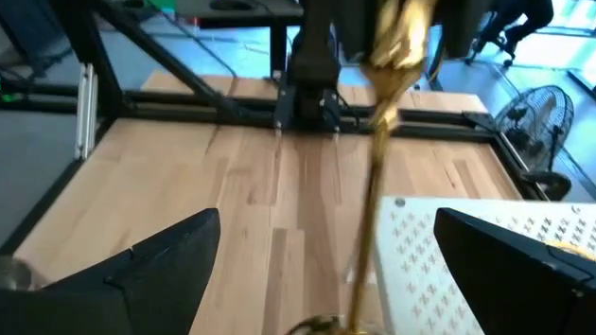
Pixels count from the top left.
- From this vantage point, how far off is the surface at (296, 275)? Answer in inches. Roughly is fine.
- 15 inches
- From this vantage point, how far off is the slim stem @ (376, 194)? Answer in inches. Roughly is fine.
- 4 inches
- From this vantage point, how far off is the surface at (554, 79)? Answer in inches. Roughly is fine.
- 106 inches
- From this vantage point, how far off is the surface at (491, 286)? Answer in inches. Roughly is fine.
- 3 inches
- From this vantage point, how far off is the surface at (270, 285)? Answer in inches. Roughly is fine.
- 15 inches
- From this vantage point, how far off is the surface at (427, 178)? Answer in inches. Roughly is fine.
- 20 inches
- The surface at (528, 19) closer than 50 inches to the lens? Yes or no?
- no
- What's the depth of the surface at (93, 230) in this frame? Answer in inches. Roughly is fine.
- 16 inches
